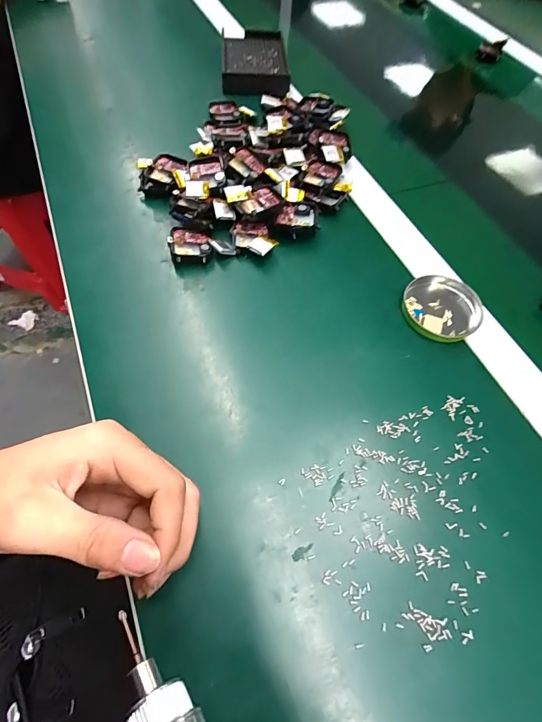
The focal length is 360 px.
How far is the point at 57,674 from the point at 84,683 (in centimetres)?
1.9

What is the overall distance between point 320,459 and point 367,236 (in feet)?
0.77

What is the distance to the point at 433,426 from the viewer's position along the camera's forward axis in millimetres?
269

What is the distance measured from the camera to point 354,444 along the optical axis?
0.851 ft

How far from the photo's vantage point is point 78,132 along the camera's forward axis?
2.524 ft

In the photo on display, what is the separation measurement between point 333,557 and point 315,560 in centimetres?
1.1

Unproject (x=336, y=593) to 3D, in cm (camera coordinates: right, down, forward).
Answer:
(3.9, 13.8, 21.5)

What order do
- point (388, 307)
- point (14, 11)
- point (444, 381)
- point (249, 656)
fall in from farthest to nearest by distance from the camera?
point (14, 11) > point (388, 307) > point (444, 381) > point (249, 656)

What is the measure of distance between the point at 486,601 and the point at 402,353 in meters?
0.17

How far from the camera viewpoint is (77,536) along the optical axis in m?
0.15

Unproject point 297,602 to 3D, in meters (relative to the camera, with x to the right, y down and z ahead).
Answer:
(0.015, 0.142, 0.213)

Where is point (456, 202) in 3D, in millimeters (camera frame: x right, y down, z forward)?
(203, -174, 398)

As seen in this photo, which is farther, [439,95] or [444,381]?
[439,95]

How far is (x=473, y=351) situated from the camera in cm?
30.2

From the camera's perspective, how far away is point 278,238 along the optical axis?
13.92 inches

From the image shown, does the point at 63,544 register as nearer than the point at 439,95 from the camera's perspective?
Yes

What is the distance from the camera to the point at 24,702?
222 millimetres

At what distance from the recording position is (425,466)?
0.25m

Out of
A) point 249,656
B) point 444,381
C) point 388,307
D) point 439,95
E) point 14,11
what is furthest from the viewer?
point 439,95

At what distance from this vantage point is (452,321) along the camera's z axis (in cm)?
31.8

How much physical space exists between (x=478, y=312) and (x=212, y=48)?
0.65 metres

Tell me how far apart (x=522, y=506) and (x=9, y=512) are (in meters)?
0.30

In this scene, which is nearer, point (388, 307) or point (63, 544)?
point (63, 544)
